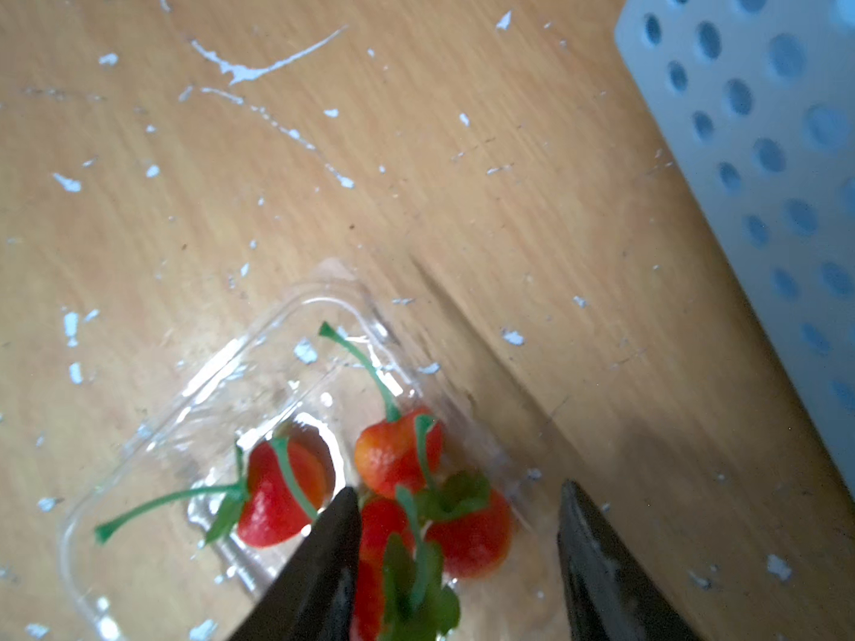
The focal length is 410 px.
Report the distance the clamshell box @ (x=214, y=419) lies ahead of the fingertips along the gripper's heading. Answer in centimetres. Close to 3.9cm.
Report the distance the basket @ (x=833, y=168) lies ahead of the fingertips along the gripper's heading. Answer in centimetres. Close to 1.8cm.
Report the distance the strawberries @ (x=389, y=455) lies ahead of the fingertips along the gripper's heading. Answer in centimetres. Close to 2.3cm.
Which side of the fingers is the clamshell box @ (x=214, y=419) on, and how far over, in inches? Roughly 3.1in to the left.
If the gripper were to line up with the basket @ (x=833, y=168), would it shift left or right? Right, I think.
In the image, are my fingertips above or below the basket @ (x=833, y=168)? The fingertips appear below the basket @ (x=833, y=168) in the image.
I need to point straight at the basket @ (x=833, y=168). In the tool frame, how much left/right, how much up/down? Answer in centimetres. Move 7.6cm to the right and 7.0cm up.
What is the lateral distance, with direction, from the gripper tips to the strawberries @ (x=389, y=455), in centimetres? Looks like 1.7cm to the left.
